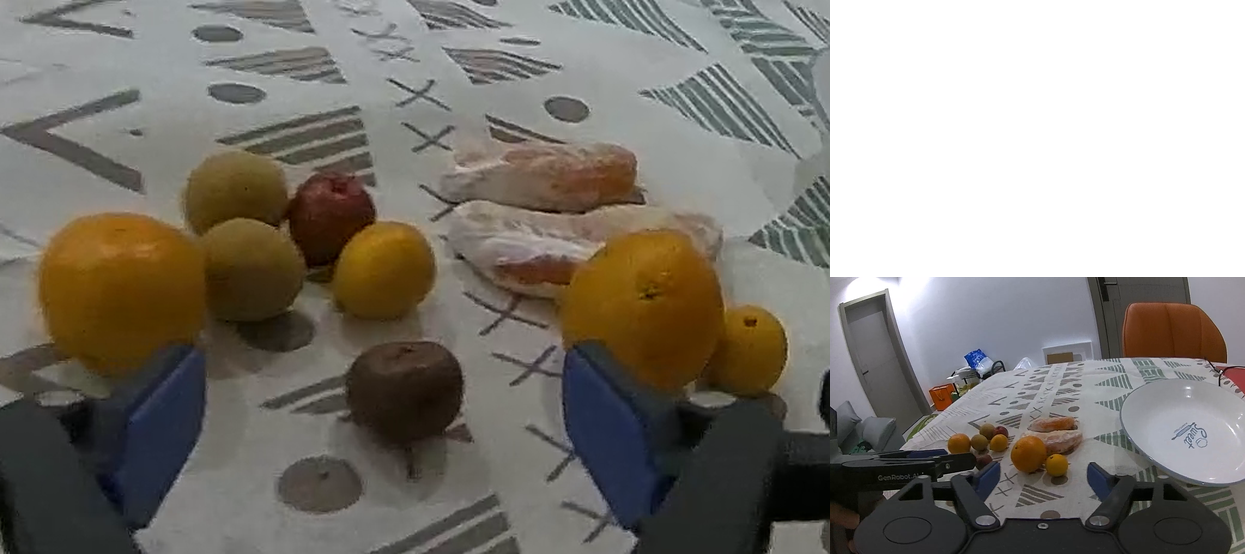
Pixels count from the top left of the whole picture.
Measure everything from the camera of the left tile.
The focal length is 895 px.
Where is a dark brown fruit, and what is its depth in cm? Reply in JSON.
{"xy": [405, 393], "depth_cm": 18.6}
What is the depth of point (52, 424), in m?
0.09
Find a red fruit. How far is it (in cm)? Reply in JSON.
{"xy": [329, 215], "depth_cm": 23.1}
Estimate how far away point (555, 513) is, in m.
0.18
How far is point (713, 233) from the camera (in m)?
0.26
